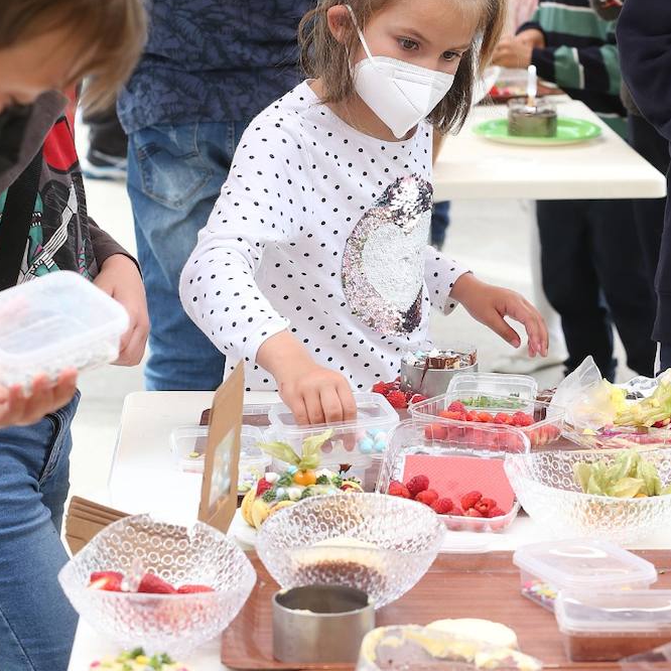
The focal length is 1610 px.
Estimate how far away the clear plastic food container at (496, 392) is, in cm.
218.8
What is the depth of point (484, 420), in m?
2.072
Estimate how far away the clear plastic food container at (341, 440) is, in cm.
197.9
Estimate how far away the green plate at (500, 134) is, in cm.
401.2
